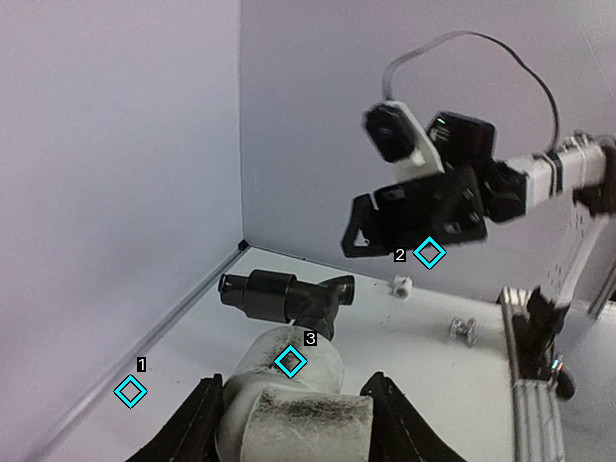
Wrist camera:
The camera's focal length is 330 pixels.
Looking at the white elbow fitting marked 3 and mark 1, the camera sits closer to the white elbow fitting marked 3.
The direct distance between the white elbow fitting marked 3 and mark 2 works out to 74.6 centimetres.
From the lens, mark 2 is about 76.6 centimetres away.
